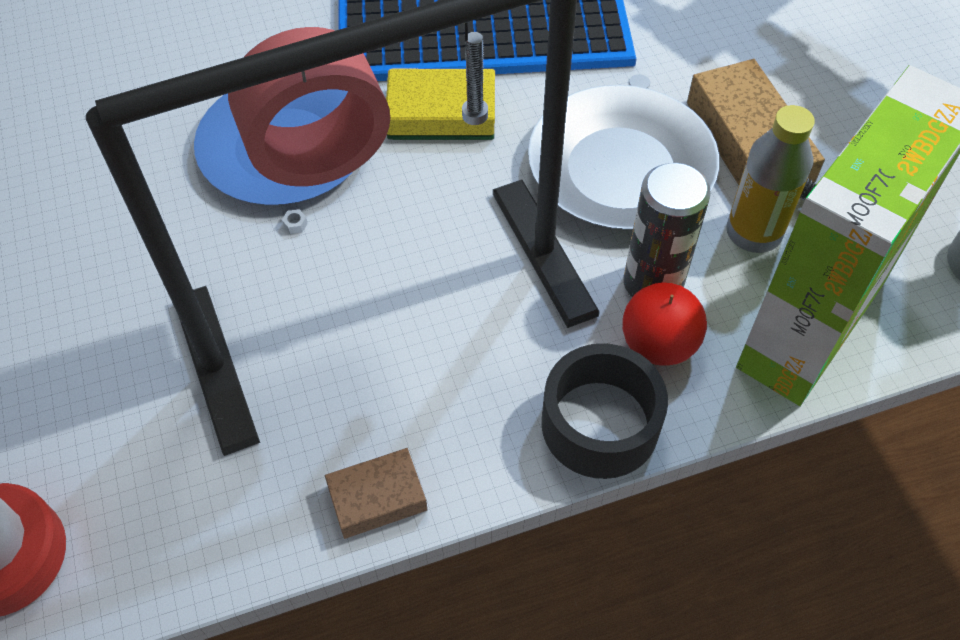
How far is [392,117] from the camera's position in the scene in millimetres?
963

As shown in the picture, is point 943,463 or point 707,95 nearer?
point 707,95

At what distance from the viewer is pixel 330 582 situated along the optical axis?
754mm

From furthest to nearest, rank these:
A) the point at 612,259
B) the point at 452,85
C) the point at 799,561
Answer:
the point at 799,561, the point at 452,85, the point at 612,259

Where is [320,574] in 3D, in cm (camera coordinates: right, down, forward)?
(-11.9, 18.9, 75.7)

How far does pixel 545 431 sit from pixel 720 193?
1.007ft

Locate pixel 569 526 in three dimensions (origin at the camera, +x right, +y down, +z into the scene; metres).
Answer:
(0.142, 0.328, 1.616)

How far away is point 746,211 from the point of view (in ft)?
2.881

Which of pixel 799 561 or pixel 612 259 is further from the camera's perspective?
pixel 799 561

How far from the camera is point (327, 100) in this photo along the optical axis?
100.1 centimetres

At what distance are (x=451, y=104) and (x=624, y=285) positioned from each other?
9.75 inches

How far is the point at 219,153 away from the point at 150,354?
218 mm

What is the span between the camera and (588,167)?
0.963 m

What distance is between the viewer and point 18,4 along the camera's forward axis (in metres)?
1.096

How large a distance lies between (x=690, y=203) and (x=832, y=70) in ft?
1.211

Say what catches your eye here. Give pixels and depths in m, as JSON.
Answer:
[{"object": "bottle", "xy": [772, 182], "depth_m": 0.834}]

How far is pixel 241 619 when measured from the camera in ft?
2.464

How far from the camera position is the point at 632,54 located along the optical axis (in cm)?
103.0
